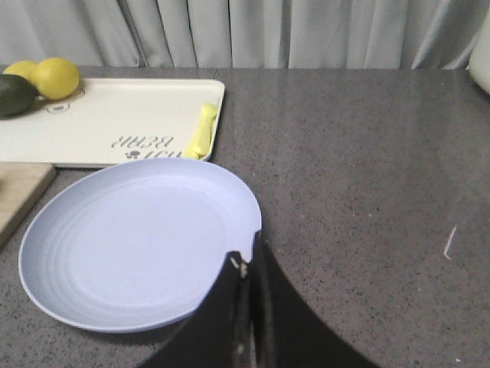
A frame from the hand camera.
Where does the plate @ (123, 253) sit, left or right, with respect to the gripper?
I'm going with left.
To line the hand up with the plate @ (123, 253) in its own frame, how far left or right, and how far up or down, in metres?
It's 0.123m to the left and 0.134m down in the gripper's frame.
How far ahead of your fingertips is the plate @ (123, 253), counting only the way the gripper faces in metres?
Close to 0.227m.
